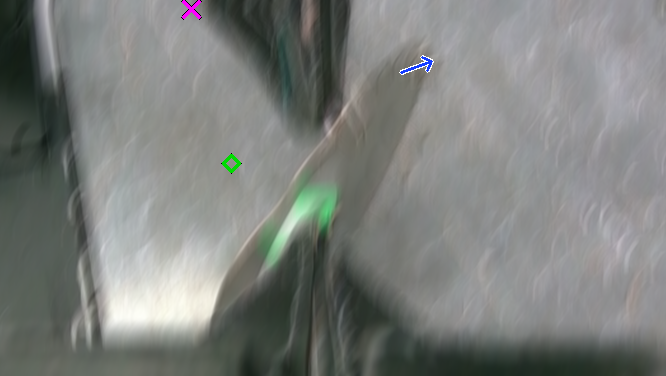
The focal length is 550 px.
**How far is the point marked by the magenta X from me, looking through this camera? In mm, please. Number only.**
375

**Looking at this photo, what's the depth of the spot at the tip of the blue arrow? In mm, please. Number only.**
373

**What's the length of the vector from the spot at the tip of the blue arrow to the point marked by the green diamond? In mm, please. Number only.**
152

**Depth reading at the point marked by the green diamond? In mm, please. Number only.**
333

